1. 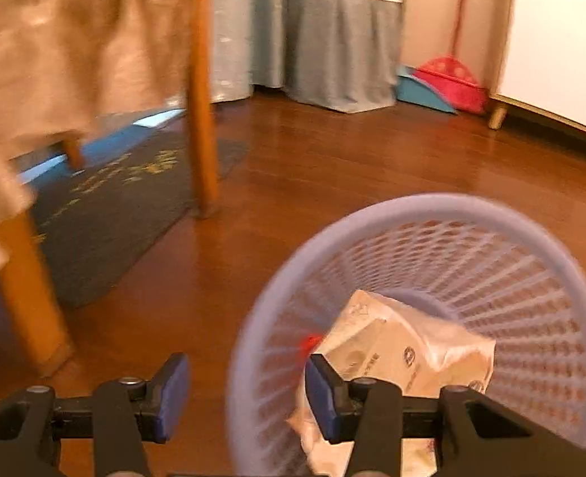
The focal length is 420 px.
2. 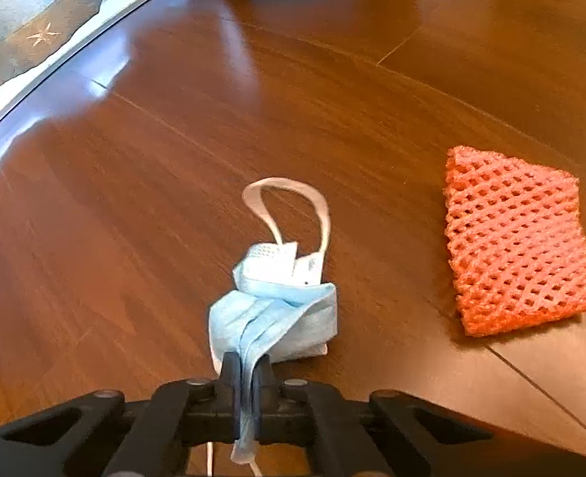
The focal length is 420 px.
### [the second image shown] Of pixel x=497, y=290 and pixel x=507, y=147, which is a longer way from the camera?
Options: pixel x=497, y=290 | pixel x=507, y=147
pixel x=507, y=147

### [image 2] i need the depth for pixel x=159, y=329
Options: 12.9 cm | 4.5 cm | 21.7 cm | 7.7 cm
21.7 cm

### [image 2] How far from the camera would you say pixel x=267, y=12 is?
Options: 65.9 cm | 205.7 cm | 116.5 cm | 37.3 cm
37.3 cm

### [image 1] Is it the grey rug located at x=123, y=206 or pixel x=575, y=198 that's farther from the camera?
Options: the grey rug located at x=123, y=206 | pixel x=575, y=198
pixel x=575, y=198

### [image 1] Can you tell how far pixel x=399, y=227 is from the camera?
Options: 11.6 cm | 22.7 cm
22.7 cm

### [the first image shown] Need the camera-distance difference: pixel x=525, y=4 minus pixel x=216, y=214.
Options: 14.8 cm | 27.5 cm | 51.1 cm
27.5 cm

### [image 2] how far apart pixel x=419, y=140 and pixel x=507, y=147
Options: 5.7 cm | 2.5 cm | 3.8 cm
5.7 cm

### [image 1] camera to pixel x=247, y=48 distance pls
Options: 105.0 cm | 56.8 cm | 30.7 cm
105.0 cm

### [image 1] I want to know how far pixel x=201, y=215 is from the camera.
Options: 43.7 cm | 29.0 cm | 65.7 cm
65.7 cm

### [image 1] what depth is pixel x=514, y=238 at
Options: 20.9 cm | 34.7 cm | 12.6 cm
20.9 cm

